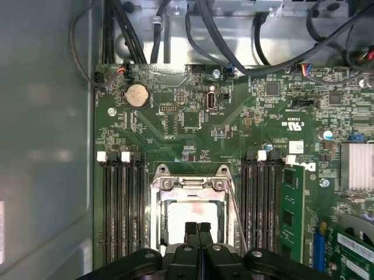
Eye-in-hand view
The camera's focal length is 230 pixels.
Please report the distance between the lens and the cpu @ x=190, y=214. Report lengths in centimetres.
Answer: I'd say 20.3 cm.
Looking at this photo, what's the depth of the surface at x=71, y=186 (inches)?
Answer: It's 6.9 in away.
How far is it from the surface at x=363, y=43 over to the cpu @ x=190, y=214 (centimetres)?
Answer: Around 23.0 cm, point to point.
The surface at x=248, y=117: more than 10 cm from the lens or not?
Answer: yes
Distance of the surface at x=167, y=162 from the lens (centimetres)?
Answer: That's 21.1 cm.
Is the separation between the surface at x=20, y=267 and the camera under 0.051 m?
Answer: no
